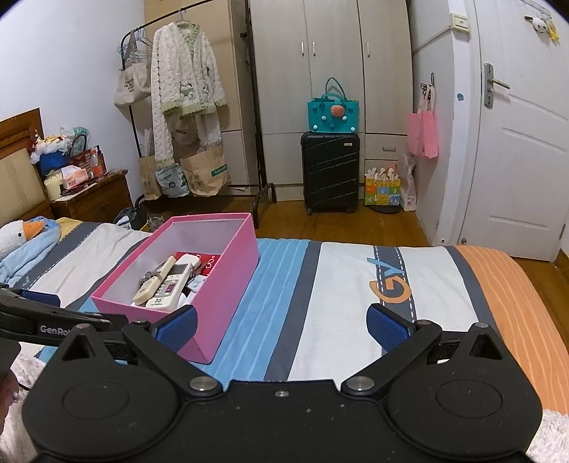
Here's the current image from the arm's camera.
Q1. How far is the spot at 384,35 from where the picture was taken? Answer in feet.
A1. About 4.0 ft.

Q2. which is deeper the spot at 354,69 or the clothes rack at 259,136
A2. The clothes rack at 259,136.

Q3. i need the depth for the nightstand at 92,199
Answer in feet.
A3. About 3.5 ft.

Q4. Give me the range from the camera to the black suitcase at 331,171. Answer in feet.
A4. About 5.1 ft.

